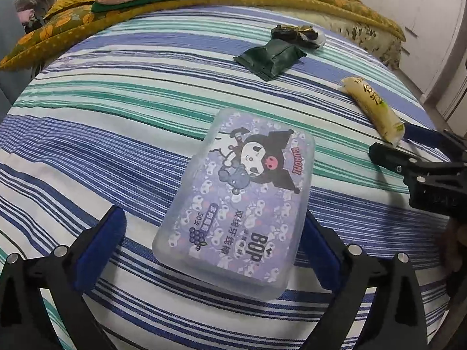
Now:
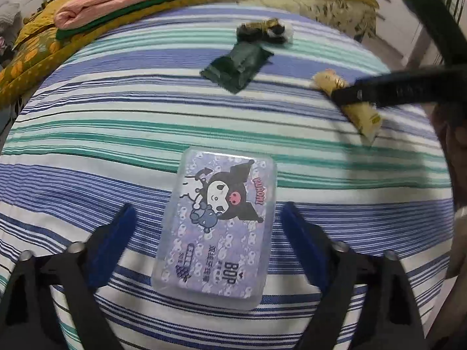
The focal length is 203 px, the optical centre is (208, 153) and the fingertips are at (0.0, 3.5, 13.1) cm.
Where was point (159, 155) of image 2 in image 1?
[184, 121]
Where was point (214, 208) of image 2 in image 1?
[247, 169]
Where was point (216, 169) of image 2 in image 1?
[253, 130]
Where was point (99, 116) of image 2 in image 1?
[124, 80]
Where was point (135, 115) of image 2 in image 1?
[163, 83]
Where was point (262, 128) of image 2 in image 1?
[292, 115]
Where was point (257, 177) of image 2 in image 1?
[295, 146]
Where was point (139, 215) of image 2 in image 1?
[151, 175]
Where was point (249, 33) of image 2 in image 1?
[284, 32]
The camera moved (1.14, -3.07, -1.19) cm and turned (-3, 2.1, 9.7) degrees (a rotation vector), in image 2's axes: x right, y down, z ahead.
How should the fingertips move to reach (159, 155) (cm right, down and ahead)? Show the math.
In image 1: (184, 121)
Lens distortion: small
Corrected for the turn = (184, 121) rotated by (3, -2.1, -9.7) degrees = (170, 115)
Parallax in y = 115 - 155 = -40 px
Pixels from centre = 115 - 153 = -38 px
Depth = (focal length · move down - pixels from centre · move ahead) / parallax = (203 · (-3.07) - (-38) · (-1.19)) / (-40) = (-623.21 - 45.22) / (-40) = -668.43 / (-40) = 16.7 cm
Right of the camera = (x - centre x) · depth / focal length = (159 - 208) · 16.7 / 203 = -4.0 cm
Down from the camera = (y - centre y) · depth / focal length = (155 - 153) · 16.7 / 203 = 0.2 cm
Offset = (right, down, depth) - fingertips = (-4.0, 0.2, 16.7) - (0.0, 3.5, 13.1) = (-4.0, -3.3, 3.6) cm
Is that point where the fingertips would close? no
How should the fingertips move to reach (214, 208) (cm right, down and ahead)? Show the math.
In image 1: (247, 169)
Lens distortion: small
Corrected for the turn = (247, 169) rotated by (3, -2.1, -9.7) degrees = (241, 152)
Parallax in y = 152 - 208 = -56 px
Pixels from centre = 152 - 153 = -1 px
Depth = (focal length · move down - pixels from centre · move ahead) / parallax = (203 · (-3.07) - (-1) · (-1.19)) / (-56) = (-623.21 - 1.19) / (-56) = -624.4 / (-56) = 11.2 cm
Right of the camera = (x - centre x) · depth / focal length = (214 - 208) · 11.2 / 203 = 0.3 cm
Down from the camera = (y - centre y) · depth / focal length = (208 - 153) · 11.2 / 203 = 3.0 cm
Offset = (right, down, depth) - fingertips = (0.3, 3.0, 11.2) - (0.0, 3.5, 13.1) = (0.3, -0.5, -1.9) cm
Is that point where the fingertips would close? yes
